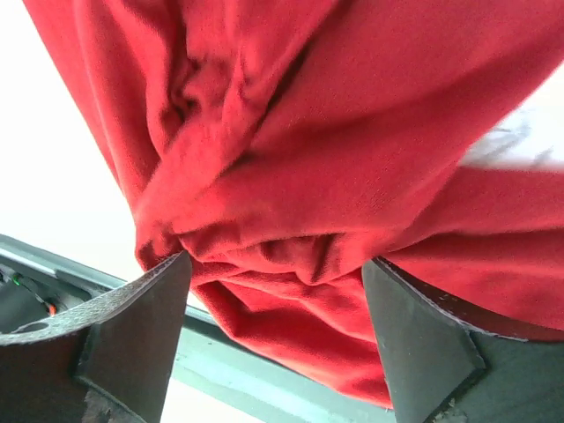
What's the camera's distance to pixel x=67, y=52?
16.0 centimeters

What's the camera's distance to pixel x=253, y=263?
15.6 centimeters

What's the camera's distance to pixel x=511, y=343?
5.4 centimeters

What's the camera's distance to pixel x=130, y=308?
9.0 centimeters

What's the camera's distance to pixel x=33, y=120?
22.7 centimeters

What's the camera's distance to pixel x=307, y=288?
16.8 centimeters

